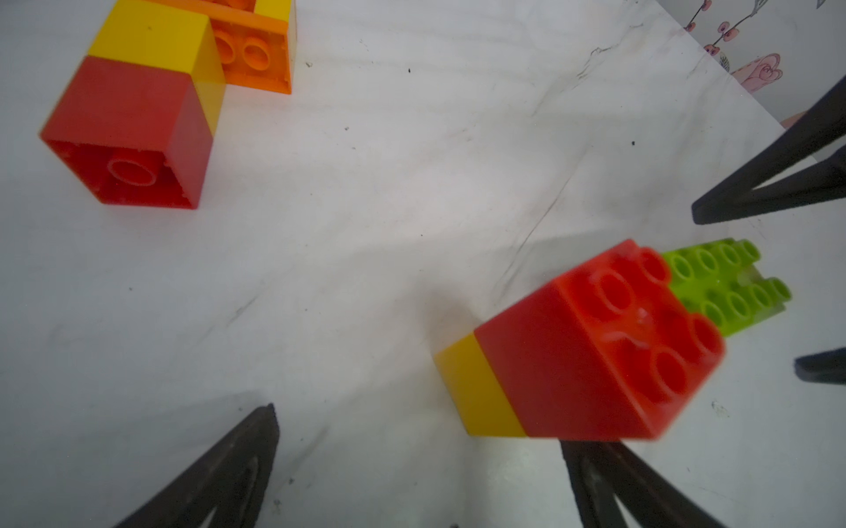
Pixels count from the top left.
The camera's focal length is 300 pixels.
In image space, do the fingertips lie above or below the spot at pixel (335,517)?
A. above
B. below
A
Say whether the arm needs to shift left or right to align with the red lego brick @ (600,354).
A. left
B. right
B
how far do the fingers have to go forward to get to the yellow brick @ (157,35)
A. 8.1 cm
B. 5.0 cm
A
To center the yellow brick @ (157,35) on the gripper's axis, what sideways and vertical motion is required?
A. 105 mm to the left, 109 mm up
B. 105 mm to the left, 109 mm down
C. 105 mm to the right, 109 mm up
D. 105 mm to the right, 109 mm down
A
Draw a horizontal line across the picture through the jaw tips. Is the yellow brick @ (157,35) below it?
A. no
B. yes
A
